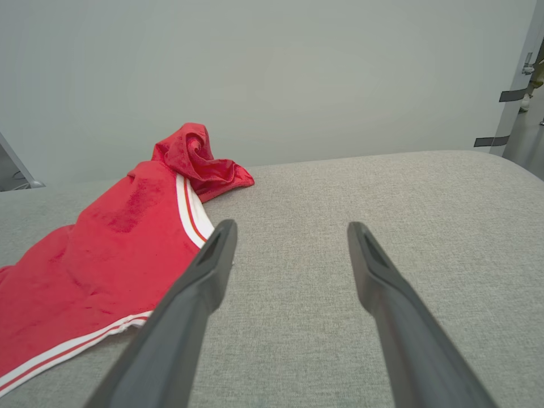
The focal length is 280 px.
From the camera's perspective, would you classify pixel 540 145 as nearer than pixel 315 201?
No

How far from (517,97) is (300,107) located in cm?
41.3

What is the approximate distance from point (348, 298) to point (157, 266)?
0.547ft

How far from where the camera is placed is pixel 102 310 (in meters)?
0.23

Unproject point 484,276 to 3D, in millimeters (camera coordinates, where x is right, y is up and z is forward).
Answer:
(175, -60, 218)

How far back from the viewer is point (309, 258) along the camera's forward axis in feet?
0.83

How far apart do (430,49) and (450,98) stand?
0.11m

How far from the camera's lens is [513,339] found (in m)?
0.18

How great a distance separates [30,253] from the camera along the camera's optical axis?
0.26 metres

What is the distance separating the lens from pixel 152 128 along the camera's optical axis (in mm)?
646

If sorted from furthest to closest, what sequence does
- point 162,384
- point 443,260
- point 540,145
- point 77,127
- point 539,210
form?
1. point 540,145
2. point 77,127
3. point 539,210
4. point 443,260
5. point 162,384

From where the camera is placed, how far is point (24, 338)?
0.22 metres

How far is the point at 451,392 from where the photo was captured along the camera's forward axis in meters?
0.05

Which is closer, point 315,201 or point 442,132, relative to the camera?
point 315,201

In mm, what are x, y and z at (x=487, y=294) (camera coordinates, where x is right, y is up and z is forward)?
(167, -71, 205)

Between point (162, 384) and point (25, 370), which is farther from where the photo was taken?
point (25, 370)

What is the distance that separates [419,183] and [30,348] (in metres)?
0.41

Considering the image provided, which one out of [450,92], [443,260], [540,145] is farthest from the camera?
[540,145]

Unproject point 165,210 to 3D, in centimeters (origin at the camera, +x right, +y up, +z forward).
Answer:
(-11.4, -0.7, 30.1)

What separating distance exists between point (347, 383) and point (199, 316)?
14.6 centimetres

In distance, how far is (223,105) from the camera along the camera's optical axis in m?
0.59

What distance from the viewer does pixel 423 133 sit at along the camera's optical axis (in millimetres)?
562

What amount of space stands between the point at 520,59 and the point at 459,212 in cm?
39.5
